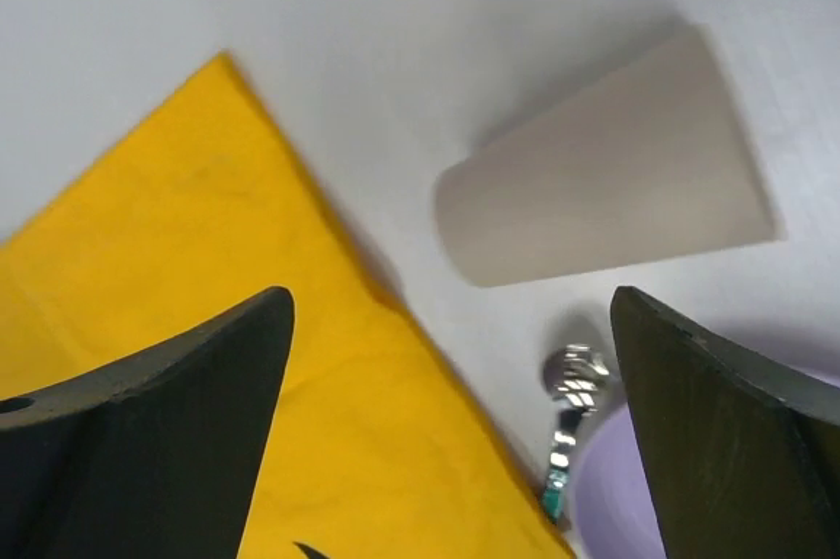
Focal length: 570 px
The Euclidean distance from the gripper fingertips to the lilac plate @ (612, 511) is 25.6 centimetres.
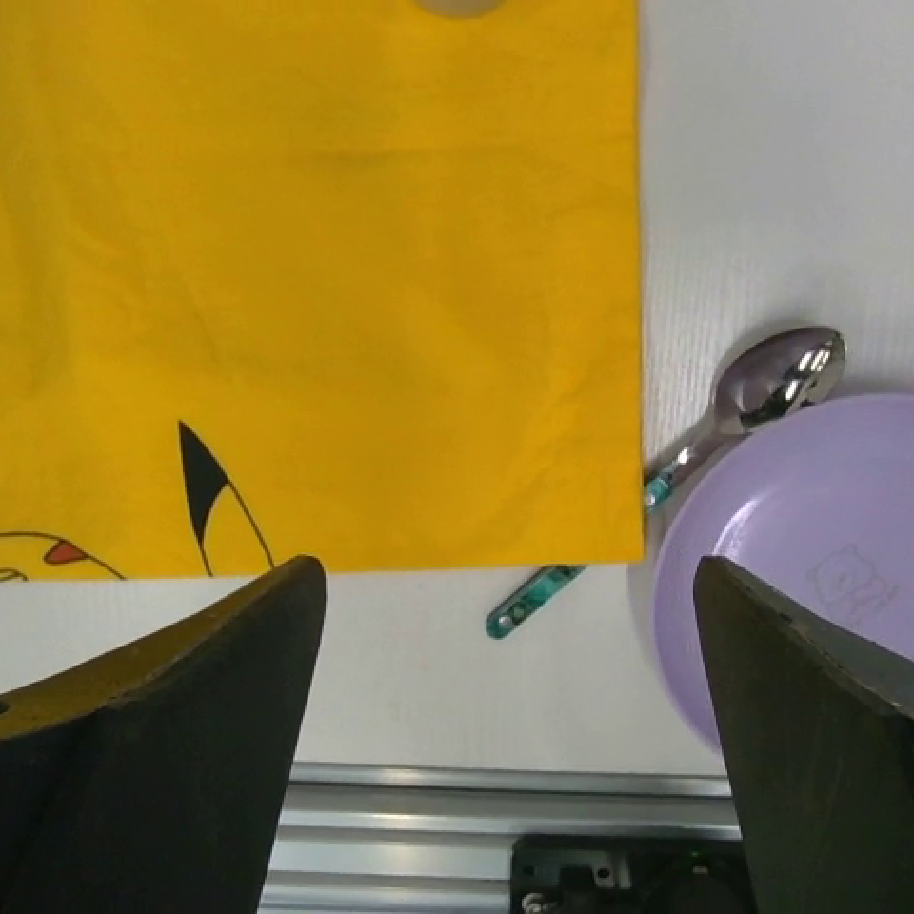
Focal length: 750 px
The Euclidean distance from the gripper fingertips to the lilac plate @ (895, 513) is 27.5 centimetres.
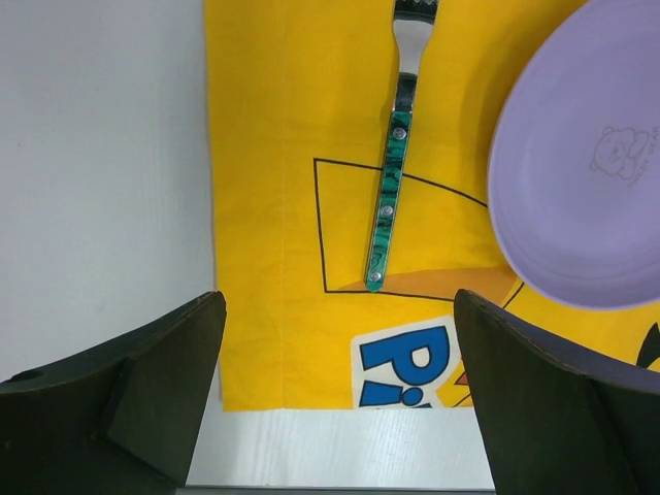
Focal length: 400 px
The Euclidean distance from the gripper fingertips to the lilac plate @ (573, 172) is 19.8 centimetres.
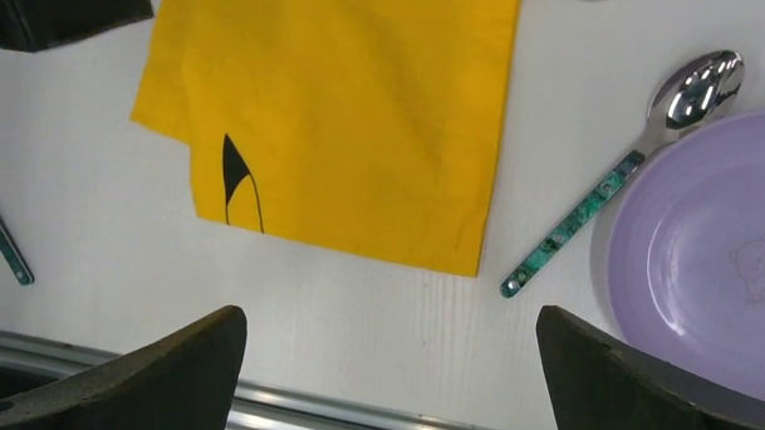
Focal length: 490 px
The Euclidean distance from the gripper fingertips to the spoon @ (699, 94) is 27.2 centimetres.
